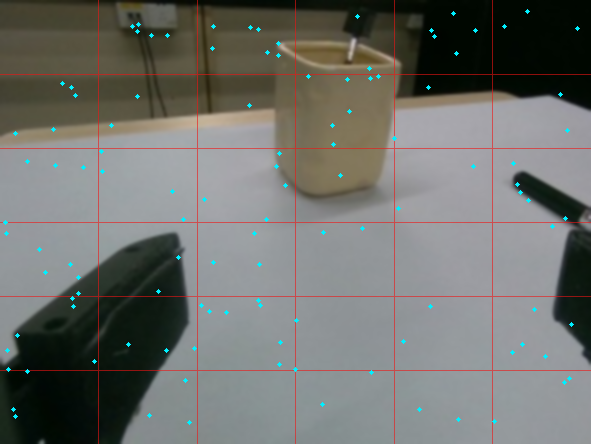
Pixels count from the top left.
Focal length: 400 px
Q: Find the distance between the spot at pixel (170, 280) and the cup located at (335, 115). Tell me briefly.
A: ~9.2 inches
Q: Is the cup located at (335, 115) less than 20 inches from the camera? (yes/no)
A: Yes.
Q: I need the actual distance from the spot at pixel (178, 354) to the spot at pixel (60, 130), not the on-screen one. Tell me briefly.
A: Somewhere around 15.3 inches.
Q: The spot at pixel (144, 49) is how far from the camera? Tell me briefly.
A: The depth is 52.7 inches.
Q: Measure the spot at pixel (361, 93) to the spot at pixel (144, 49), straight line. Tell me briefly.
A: That's roughly 49.7 inches.
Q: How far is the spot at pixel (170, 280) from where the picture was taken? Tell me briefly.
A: About 3.4 inches from the camera.
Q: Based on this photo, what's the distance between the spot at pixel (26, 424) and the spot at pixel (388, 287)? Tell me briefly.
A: My estimate is 8.5 inches.
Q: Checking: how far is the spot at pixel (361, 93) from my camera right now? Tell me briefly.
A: About 11.5 inches from the camera.
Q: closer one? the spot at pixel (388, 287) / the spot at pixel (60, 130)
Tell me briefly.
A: I'd say the spot at pixel (388, 287).
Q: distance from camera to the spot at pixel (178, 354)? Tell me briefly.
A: 8.2 inches or so.
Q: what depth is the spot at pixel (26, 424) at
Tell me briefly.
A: Somewhere near 2.3 inches.
